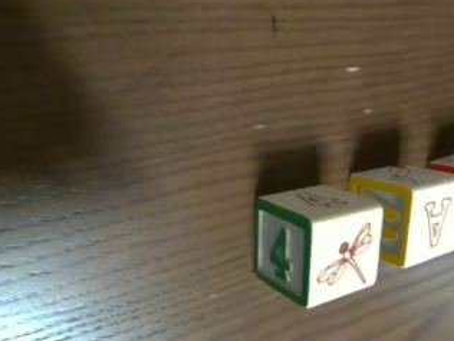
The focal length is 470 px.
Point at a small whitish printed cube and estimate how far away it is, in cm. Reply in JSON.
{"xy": [318, 222], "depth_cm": 13.6}
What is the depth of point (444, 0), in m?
0.184
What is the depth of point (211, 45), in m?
0.135
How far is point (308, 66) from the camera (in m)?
0.156
